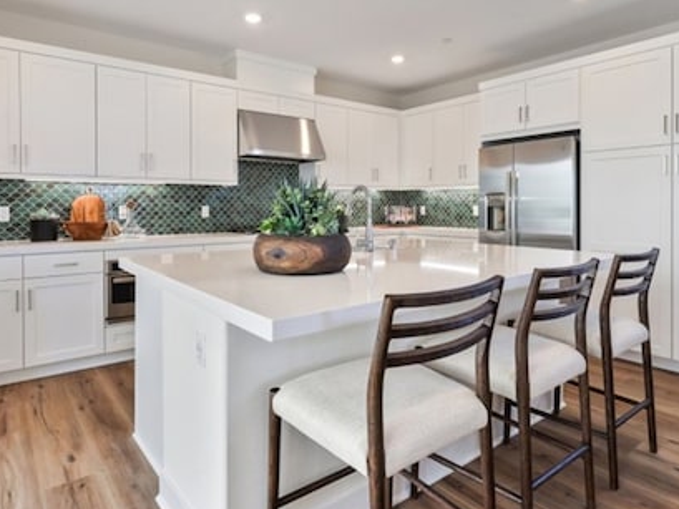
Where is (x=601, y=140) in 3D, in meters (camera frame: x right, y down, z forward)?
(1.96, -0.86, 3.61)

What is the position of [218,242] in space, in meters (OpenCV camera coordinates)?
(-0.98, -0.10, 3.95)

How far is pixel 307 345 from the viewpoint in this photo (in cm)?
160

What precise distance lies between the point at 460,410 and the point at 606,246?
2.91m

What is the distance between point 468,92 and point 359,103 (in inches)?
48.1

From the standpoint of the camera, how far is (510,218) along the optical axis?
4195mm

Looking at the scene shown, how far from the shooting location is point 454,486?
2013 mm

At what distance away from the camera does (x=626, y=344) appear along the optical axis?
2.10 metres

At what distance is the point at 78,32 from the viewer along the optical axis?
3.85m

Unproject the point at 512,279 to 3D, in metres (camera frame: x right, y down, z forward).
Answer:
(0.60, 0.09, 1.69)

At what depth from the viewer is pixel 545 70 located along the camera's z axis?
3922 millimetres

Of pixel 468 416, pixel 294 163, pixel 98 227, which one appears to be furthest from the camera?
pixel 294 163

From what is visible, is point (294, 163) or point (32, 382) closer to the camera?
point (32, 382)

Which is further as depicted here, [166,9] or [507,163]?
[507,163]

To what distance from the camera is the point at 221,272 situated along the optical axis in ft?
5.94

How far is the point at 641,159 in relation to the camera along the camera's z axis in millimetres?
3413

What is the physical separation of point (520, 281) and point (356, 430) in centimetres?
87

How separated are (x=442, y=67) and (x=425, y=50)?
23.3 inches

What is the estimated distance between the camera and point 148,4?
340 centimetres

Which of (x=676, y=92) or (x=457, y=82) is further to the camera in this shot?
(x=457, y=82)

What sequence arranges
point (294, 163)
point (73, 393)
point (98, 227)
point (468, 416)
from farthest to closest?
point (294, 163) > point (98, 227) > point (73, 393) > point (468, 416)

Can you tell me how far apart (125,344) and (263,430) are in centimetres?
246

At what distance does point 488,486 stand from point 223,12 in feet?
11.4
